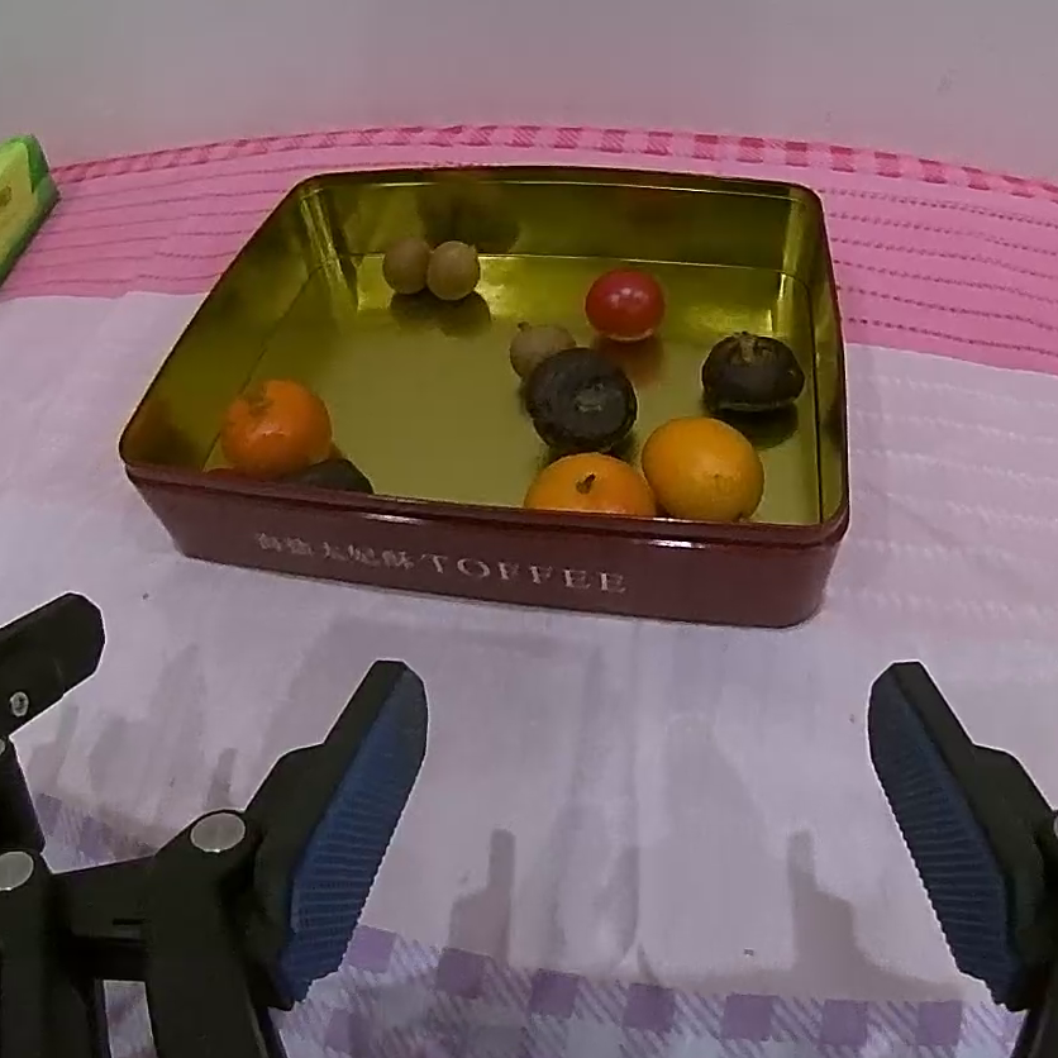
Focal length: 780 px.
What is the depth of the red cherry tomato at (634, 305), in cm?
29.9
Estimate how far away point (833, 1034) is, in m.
0.16
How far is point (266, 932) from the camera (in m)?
0.06
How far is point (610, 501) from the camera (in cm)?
22.6
